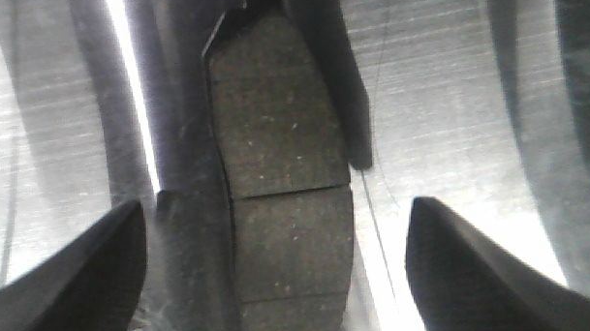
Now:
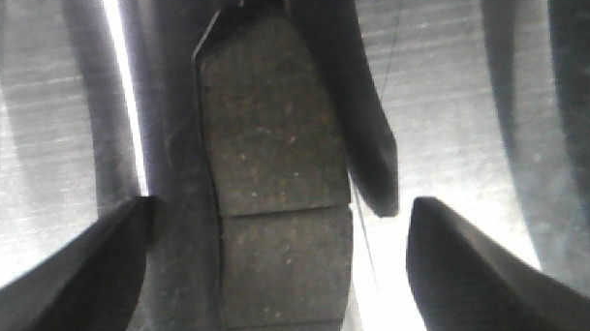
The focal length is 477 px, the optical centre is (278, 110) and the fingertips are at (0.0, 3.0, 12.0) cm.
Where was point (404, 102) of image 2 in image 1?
[397, 90]
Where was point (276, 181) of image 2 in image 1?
[281, 165]
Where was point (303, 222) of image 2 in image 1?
[307, 201]
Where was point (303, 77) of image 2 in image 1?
[302, 69]
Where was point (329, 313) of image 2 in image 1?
[335, 285]
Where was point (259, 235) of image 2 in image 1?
[267, 215]
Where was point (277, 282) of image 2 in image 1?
[285, 257]
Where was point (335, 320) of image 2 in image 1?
[341, 292]
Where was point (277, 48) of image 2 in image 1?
[277, 44]
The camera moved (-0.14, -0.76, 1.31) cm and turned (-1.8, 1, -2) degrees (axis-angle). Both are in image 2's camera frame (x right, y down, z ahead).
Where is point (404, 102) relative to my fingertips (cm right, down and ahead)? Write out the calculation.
Match in image 1: (397, 90)
Lens distortion: small
Corrected for the turn = (397, 90) rotated by (1.8, -1, 2) degrees = (389, 79)
Disparity in y = 79 - 102 = -23 px
Pixels from centre = 79 - 110 = -31 px
Depth = (focal length × move down - pixels from centre × move ahead) / disparity = (477 × (-0.76) - (-31) × 1.31) / (-23) = (-362.52 - (-40.61)) / (-23) = -321.91 / (-23) = 14.0 cm
Right of the camera = (x - centre x) × depth / focal length = (404 - 278) × 14.0 / 477 = 3.7 cm
Down from the camera = (y - centre y) × depth / focal length = (102 - 110) × 14.0 / 477 = -0.2 cm
Offset = (right, down, depth) - fingertips = (3.7, -0.2, 14.0) - (0.0, 3.0, 12.0) = (3.7, -3.2, 2.0) cm
Is that point where the fingertips would close? no
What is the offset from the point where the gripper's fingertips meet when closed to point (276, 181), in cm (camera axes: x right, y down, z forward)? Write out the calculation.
Match in image 1: (281, 165)
Lens distortion: small
Corrected for the turn = (281, 165) rotated by (1.8, -1, 2) degrees = (271, 150)
Disparity in y = 150 - 181 = -31 px
Pixels from centre = 150 - 110 = 40 px
Depth = (focal length × move down - pixels from centre × move ahead) / disparity = (477 × (-0.76) - 40 × 1.31) / (-31) = (-362.52 - 52.4) / (-31) = -414.92 / (-31) = 13.4 cm
Right of the camera = (x - centre x) × depth / focal length = (276 - 278) × 13.4 / 477 = -0.1 cm
Down from the camera = (y - centre y) × depth / focal length = (181 - 110) × 13.4 / 477 = 2.0 cm
Offset = (right, down, depth) - fingertips = (-0.1, 2.0, 13.4) - (0.0, 3.0, 12.0) = (-0.1, -1.0, 1.4) cm
Is that point where the fingertips would close? no
